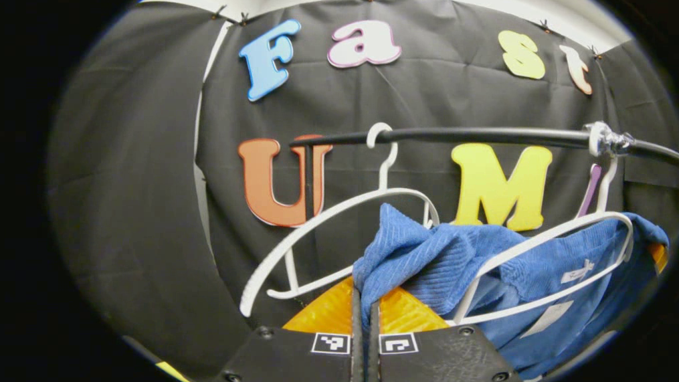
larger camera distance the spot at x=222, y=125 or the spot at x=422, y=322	spot at x=222, y=125
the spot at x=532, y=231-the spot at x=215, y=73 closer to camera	spot at x=532, y=231
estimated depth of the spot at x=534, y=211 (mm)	442
